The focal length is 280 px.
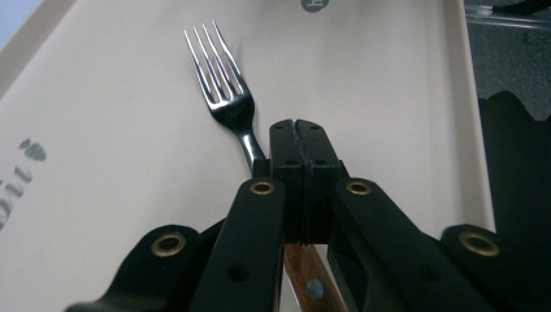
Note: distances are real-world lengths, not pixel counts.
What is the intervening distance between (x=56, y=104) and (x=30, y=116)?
15mm

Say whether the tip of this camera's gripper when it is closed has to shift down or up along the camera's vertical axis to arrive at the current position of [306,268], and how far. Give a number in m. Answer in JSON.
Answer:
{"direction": "down", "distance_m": 0.042}

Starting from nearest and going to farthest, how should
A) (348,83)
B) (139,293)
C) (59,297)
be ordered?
1. (139,293)
2. (59,297)
3. (348,83)

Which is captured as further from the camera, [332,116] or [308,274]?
[332,116]

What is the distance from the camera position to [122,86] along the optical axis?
6.57 inches

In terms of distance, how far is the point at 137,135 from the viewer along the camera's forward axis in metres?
0.15

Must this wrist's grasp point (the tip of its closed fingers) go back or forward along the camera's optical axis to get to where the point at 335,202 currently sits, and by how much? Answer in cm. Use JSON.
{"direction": "back", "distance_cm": 3.2}

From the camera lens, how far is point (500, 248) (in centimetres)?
5.9

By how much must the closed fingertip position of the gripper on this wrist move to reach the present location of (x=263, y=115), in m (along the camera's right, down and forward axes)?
(-0.011, -0.017, 0.042)

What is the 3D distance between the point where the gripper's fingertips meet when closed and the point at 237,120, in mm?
50

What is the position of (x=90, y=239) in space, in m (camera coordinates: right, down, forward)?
(-0.084, 0.038, 0.127)

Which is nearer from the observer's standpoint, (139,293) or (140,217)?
(139,293)

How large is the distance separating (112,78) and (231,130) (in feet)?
0.29

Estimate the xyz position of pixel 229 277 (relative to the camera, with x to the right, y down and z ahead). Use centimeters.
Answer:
(-0.8, 2.2, 5.1)

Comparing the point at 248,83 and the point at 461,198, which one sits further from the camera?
the point at 248,83

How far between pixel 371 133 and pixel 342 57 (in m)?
0.05

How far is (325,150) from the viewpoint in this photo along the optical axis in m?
0.09

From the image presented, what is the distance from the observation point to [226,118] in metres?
0.15

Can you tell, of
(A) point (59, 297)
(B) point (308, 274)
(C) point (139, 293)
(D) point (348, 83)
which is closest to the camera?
(C) point (139, 293)

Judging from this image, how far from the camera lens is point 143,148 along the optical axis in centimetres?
14.6

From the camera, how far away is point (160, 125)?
5.99 inches

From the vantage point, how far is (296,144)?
0.311ft

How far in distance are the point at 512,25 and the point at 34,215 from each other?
3.502 feet

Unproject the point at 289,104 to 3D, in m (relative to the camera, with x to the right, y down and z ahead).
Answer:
(0.007, -0.028, 0.151)

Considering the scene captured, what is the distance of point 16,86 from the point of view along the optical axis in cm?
17.3

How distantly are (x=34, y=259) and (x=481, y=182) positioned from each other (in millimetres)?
196

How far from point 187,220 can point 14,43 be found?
0.17 meters
